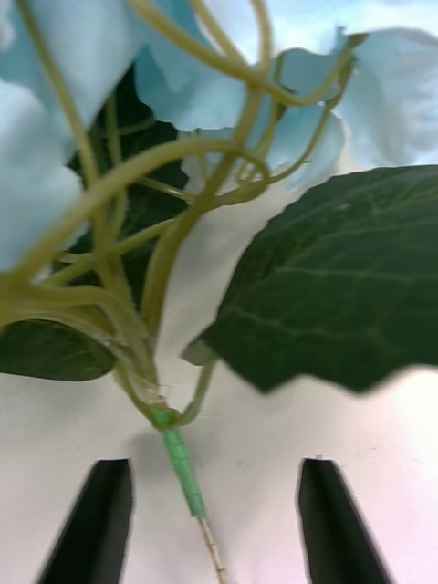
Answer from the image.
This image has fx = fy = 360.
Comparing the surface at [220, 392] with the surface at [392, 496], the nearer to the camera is the surface at [220, 392].
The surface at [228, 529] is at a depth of 0.132 m.
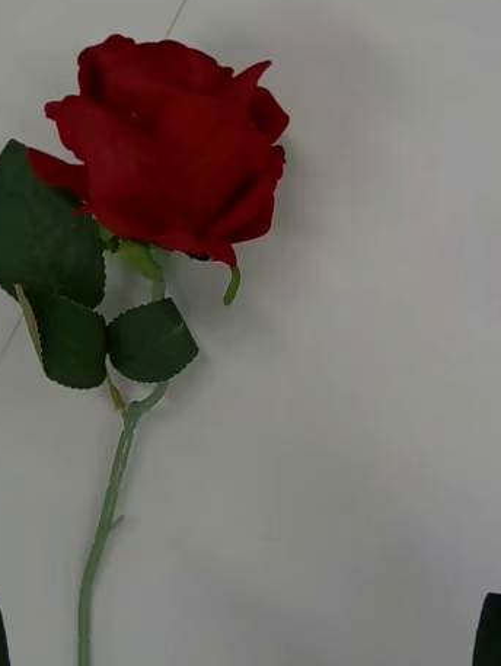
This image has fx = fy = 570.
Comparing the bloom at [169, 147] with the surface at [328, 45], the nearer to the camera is the bloom at [169, 147].
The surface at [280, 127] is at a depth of 0.187 m.
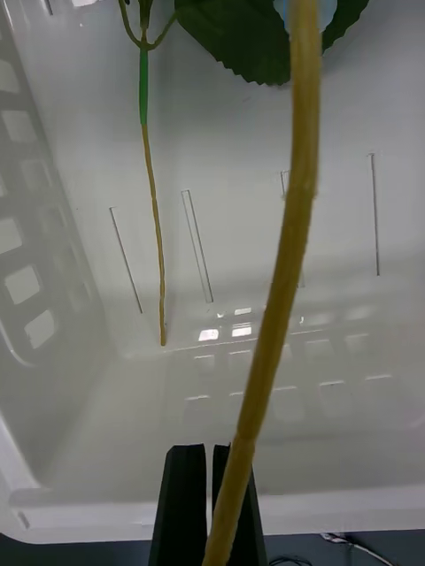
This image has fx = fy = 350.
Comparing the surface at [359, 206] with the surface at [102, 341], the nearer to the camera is the surface at [359, 206].
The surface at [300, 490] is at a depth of 0.142 m.
